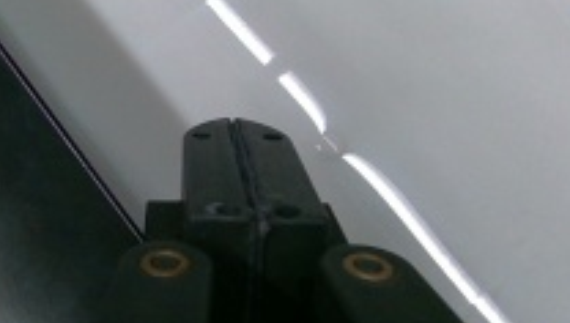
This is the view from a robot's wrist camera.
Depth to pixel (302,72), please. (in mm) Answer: Measured from the camera, pixel (302,72) is 164 mm away.
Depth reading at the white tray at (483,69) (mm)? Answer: The photo places the white tray at (483,69) at a depth of 171 mm.
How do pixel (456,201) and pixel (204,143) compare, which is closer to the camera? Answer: Comparing pixel (456,201) and pixel (204,143), the smaller distance from the camera belongs to pixel (204,143).
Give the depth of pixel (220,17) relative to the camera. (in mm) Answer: Pixel (220,17) lies at roughly 162 mm from the camera.
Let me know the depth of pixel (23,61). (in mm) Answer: Pixel (23,61) appears at a camera distance of 151 mm.
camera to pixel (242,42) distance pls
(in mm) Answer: The camera sees pixel (242,42) at a depth of 162 mm.
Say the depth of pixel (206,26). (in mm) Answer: Looking through the camera, pixel (206,26) is about 161 mm away.
